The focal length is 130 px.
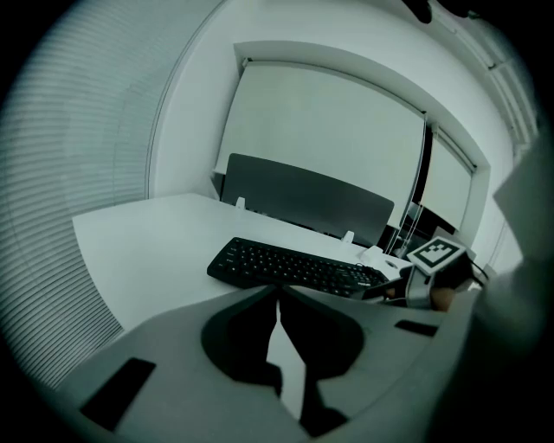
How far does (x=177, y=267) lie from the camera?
202 mm

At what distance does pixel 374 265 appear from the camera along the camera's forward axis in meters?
0.42

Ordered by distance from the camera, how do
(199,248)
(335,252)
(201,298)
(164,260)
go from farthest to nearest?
(335,252) > (199,248) > (164,260) > (201,298)

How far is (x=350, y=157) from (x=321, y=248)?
564 millimetres

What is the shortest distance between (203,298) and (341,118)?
951 millimetres

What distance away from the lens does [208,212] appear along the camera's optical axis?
47.8 centimetres

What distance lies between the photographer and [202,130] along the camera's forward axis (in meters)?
0.59

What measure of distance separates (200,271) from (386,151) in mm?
1010

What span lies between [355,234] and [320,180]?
29.9 centimetres

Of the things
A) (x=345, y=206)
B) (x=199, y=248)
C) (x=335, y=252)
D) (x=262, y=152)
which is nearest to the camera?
(x=199, y=248)

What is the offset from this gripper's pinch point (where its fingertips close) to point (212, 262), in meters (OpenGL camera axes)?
(-0.127, -0.022, -0.108)

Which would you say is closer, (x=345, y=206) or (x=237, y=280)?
(x=237, y=280)

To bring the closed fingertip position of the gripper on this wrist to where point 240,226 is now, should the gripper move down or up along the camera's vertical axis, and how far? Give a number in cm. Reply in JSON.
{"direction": "up", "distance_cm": 3.7}

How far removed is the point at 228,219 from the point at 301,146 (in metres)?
0.56

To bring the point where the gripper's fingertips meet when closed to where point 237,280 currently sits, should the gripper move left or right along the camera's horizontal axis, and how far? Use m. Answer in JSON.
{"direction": "left", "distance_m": 0.075}

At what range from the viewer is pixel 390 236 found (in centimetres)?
73.3

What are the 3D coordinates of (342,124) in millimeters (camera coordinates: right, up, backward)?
(367, 556, -597)

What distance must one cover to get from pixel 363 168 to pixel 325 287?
725mm

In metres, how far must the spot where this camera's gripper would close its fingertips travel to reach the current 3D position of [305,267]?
0.17

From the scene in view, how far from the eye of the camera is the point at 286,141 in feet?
2.23

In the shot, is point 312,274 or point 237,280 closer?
point 237,280

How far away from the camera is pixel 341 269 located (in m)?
0.29

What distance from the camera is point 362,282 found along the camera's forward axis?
25.2cm

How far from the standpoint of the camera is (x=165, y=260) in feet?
0.67

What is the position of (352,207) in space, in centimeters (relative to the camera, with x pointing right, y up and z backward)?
(32.6, 6.3, -52.3)

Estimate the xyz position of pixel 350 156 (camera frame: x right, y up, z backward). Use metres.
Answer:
(0.409, 0.371, -0.639)
